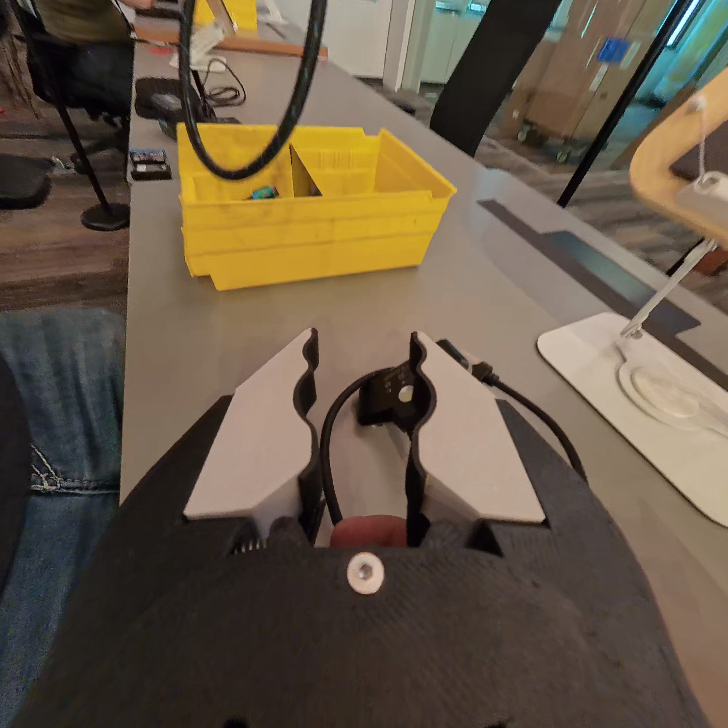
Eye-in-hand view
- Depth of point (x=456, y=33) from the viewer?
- roughly 4.00 m
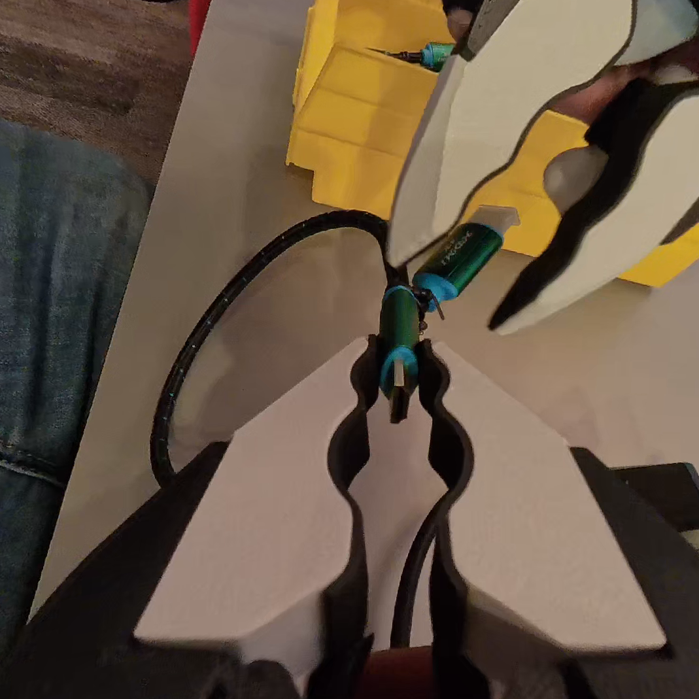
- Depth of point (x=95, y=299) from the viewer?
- roughly 0.30 m
